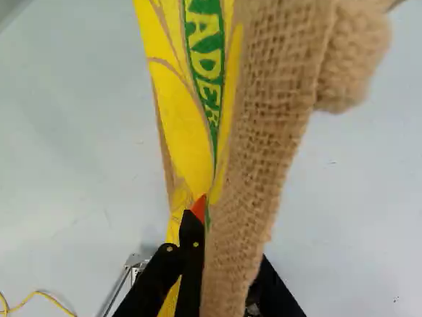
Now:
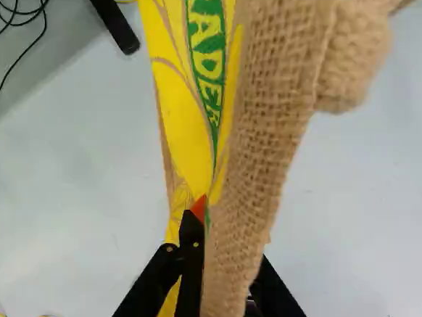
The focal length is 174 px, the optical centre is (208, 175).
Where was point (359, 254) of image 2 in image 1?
[377, 235]
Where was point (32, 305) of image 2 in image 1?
[24, 280]
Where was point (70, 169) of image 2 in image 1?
[47, 132]
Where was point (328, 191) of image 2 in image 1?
[354, 163]
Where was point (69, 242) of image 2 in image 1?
[56, 217]
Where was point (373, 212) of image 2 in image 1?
[400, 189]
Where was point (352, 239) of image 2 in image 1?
[372, 218]
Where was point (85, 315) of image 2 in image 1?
[80, 291]
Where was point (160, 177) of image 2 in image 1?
[154, 143]
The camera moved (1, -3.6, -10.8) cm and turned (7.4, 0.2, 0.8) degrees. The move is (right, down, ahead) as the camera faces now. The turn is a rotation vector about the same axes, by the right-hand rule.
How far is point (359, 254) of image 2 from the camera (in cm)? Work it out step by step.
In image 1: (377, 235)
Lens distortion: too large to triangulate
Depth by eye: about 75.1 cm
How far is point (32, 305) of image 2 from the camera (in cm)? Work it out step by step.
In image 1: (24, 280)
Lens distortion: too large to triangulate
Depth by eye: about 78.9 cm
